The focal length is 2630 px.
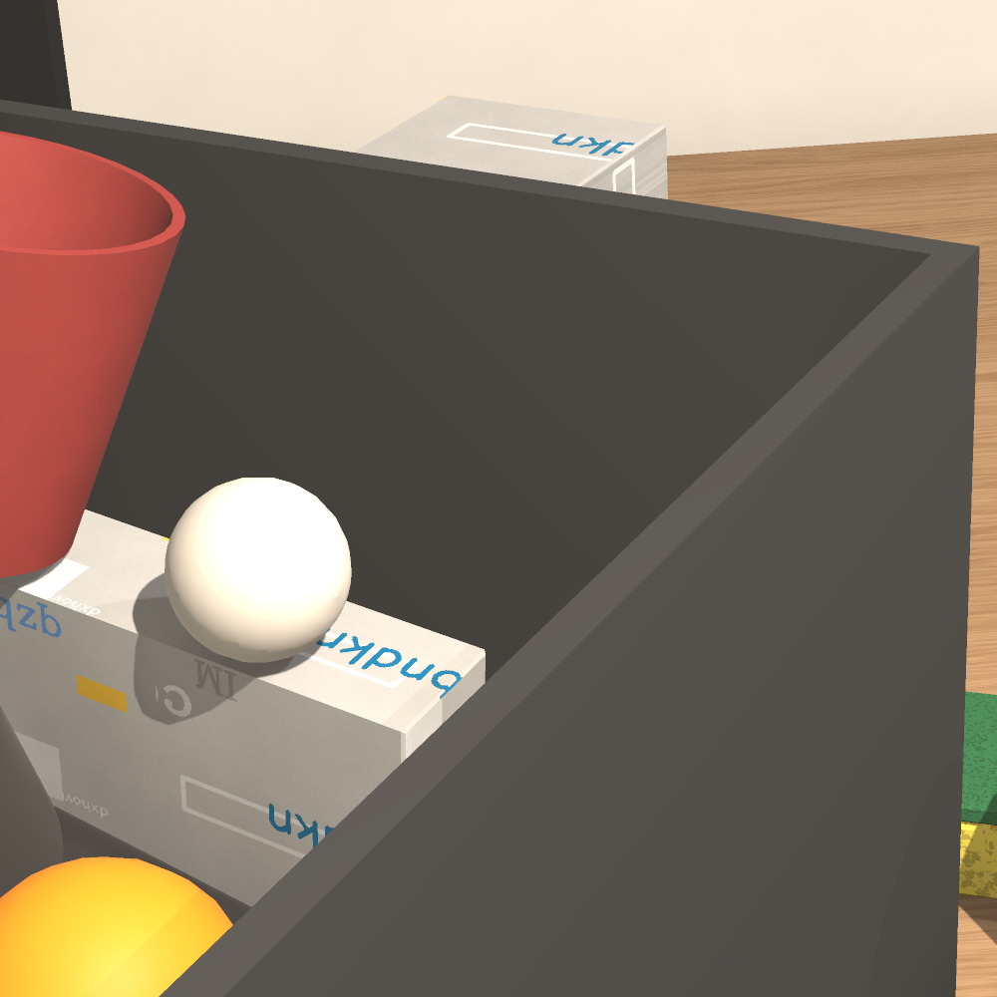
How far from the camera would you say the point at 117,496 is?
2.549ft

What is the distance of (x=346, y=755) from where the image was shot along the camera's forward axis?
0.60 m

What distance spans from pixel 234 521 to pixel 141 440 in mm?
180

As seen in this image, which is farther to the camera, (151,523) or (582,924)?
(151,523)

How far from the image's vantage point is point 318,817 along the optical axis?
2.028ft

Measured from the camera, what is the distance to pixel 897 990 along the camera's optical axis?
0.66 meters

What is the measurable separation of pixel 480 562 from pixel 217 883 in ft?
0.40

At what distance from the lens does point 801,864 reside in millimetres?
583

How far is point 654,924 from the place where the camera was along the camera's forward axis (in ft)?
1.69

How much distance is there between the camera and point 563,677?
1.502ft

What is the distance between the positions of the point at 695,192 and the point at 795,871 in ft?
2.34

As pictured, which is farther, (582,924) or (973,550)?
(973,550)

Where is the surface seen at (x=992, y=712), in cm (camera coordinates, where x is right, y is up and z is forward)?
(14.6, -6.3, 78.0)

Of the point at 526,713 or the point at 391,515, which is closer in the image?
the point at 526,713

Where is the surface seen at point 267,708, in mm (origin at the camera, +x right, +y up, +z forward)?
(-53, -49, 610)

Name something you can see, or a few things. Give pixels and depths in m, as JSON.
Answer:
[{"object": "ball", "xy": [257, 569], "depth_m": 0.585}]

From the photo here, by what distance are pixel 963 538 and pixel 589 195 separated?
125mm

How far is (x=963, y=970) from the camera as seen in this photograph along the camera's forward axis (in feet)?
2.38
